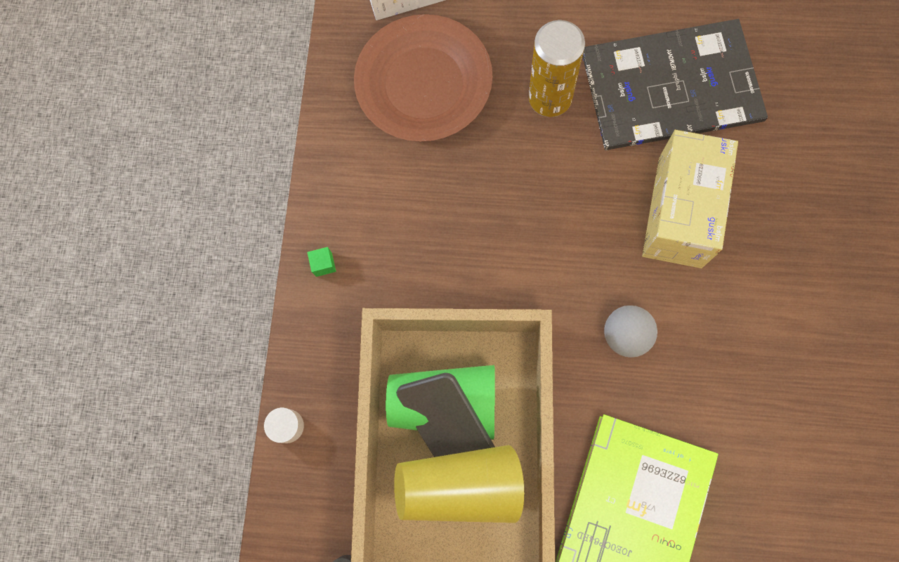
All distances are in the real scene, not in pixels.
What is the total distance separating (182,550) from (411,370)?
42.02 inches

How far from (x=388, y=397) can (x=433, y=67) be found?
16.46 inches

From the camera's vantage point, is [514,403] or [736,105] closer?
[514,403]

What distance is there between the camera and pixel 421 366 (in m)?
0.876

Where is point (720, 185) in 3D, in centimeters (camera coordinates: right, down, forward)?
(28.9, -10.2, 82.6)

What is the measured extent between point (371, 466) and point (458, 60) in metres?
0.499

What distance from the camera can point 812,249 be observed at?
888mm

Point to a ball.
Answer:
[631,331]

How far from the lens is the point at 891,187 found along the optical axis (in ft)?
2.954

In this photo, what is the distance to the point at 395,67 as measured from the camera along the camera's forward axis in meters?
0.962

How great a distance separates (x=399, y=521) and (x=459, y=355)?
0.629ft

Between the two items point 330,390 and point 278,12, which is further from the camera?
point 278,12

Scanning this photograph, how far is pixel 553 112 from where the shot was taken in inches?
36.34

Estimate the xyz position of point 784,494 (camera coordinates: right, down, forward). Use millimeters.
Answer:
(360, 229, 829)

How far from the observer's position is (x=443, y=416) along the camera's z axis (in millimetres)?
791

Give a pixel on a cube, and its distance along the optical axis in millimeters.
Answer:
[322, 261], 888 millimeters

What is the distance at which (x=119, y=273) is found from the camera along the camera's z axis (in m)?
1.817

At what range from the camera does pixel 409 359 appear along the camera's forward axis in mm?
879

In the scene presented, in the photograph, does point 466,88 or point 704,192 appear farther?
point 466,88
